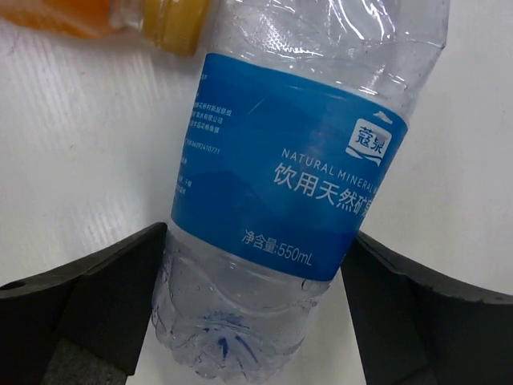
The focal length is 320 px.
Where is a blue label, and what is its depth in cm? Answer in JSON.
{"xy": [289, 154], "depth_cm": 9.9}
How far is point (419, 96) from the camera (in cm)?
15.2
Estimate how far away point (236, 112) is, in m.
0.101
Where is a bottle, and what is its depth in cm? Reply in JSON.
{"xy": [310, 84], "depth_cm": 9.8}
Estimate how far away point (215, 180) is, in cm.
10.6
